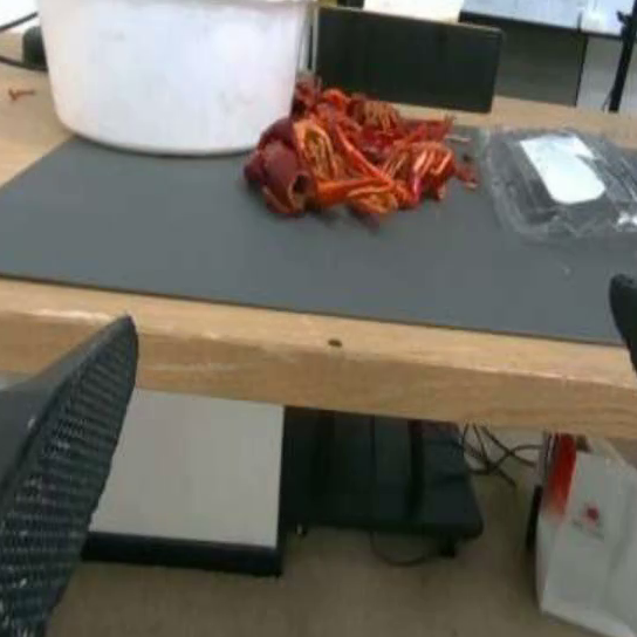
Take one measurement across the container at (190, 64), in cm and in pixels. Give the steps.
Real span ~ 18.1 cm
Endpoints: (46, 45), (294, 79)
Apparent span = sqrt((294 - 46)**2 + (79 - 45)**2) = 250 px
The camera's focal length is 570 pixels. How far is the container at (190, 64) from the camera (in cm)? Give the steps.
Distance = focal length * real span / apparent span = 570 * 18.1 / 250 = 41.3 cm
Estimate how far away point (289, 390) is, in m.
0.234
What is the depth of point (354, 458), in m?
1.308
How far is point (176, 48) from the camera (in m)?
0.377
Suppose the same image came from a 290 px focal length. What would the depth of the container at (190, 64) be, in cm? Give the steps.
Distance = focal length * real span / apparent span = 290 * 18.1 / 250 = 21.0 cm
